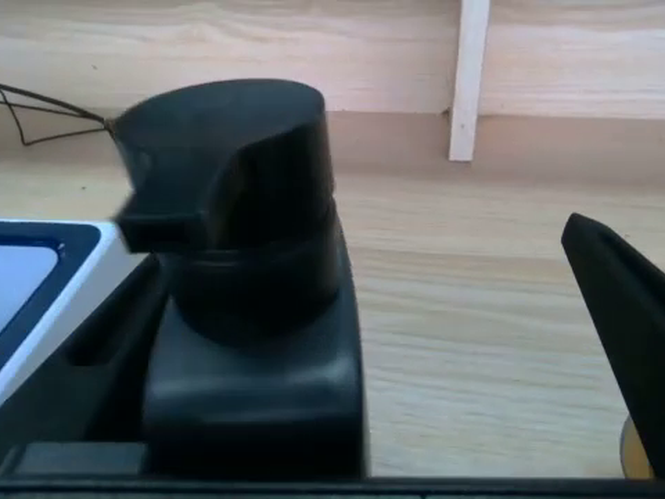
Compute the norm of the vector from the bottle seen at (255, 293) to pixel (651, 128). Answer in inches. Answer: 15.7 inches.
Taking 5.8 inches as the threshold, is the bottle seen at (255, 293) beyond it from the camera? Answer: No.
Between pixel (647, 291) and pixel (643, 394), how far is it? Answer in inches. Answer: 0.8 inches.
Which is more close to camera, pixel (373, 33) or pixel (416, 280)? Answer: Pixel (416, 280).
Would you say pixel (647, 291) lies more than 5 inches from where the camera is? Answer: No.
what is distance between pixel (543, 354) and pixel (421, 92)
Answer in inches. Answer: 11.2 inches.
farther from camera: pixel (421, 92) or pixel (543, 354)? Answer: Pixel (421, 92).
